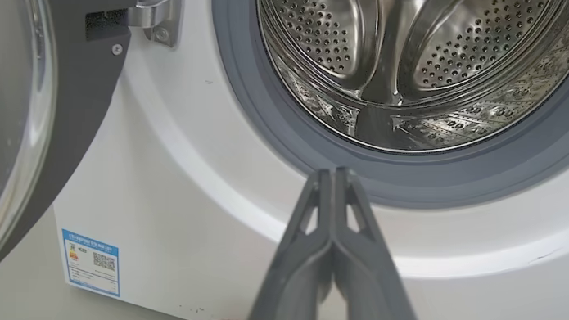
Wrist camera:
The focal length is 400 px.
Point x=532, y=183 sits 0.346 metres from the camera.
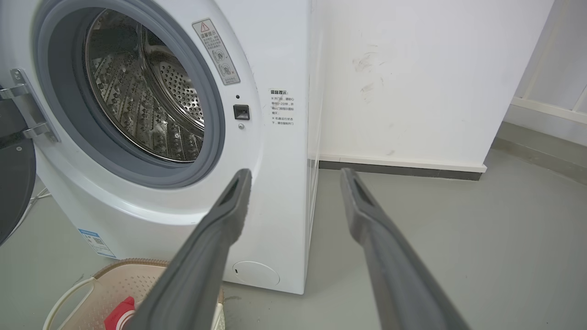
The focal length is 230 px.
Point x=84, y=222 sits 0.545 metres from the camera.
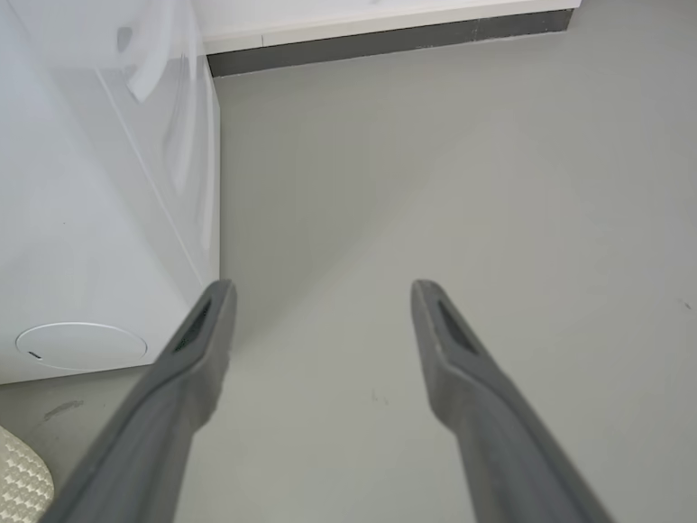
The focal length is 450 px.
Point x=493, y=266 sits 0.565 metres from the camera.
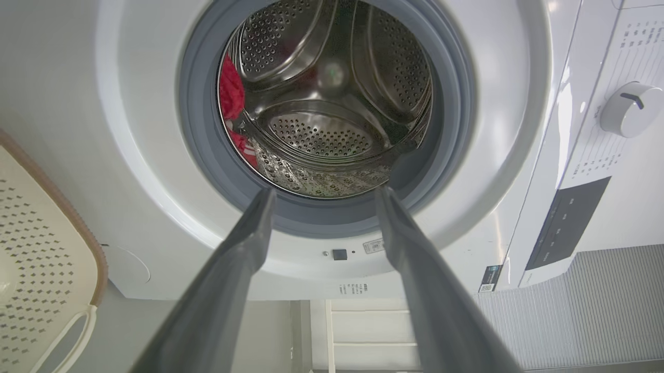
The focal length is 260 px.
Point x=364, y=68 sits 0.614 metres from the camera.
